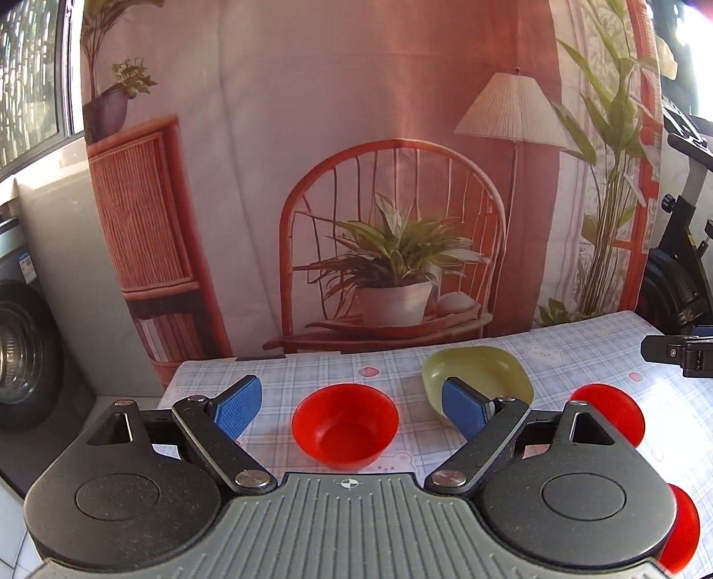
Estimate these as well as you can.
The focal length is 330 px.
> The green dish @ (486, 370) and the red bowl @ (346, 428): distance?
0.209 m.
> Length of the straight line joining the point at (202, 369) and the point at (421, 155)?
0.474 m.
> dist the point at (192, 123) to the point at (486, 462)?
0.510 m.
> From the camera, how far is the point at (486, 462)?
0.065 m.
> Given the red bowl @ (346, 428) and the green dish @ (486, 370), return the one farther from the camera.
The green dish.
